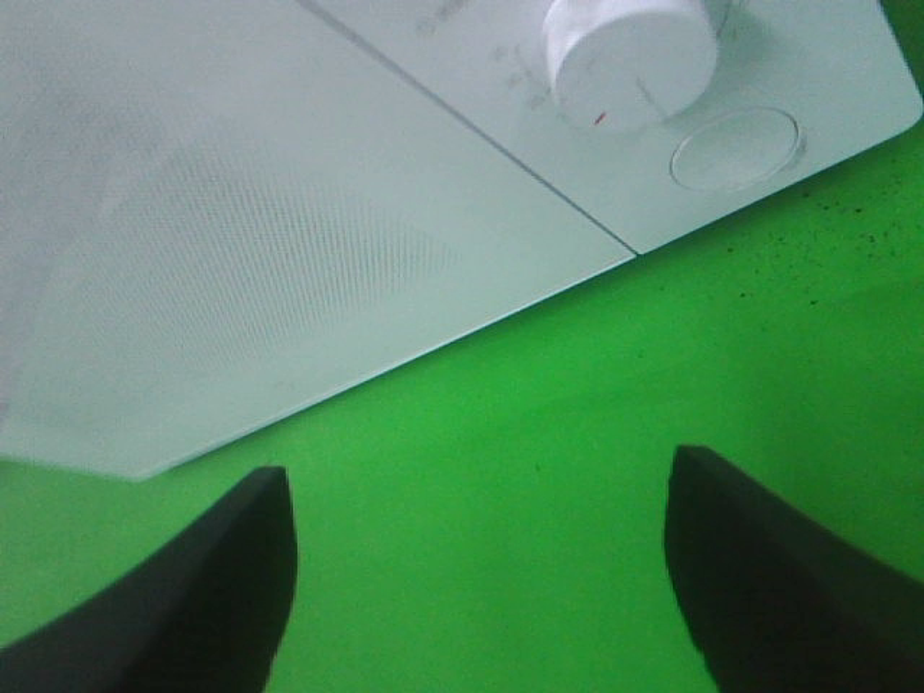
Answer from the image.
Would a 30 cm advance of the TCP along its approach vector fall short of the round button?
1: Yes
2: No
2
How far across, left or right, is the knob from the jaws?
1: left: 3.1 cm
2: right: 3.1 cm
2
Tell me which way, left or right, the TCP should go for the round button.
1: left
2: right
2
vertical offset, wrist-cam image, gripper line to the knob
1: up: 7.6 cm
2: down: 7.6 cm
1
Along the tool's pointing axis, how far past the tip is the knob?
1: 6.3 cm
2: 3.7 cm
1
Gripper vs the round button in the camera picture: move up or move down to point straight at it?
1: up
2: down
1
